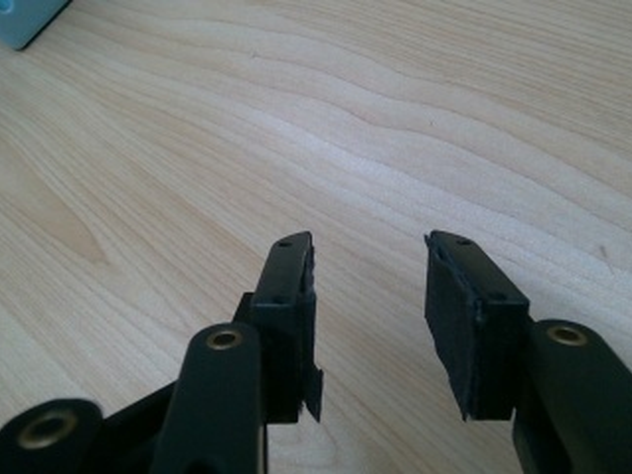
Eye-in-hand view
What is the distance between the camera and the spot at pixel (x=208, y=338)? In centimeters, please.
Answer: 6.9
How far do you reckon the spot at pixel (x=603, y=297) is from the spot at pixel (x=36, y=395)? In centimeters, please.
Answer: 19.9
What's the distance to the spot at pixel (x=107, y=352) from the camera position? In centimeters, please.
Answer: 16.0
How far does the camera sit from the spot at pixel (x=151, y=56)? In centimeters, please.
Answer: 21.6
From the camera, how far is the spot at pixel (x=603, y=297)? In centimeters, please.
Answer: 13.2
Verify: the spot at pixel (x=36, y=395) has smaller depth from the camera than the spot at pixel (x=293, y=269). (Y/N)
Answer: N
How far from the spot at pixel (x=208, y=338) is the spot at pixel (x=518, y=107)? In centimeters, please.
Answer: 15.0
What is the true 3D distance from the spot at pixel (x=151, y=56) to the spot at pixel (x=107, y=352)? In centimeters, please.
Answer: 14.3
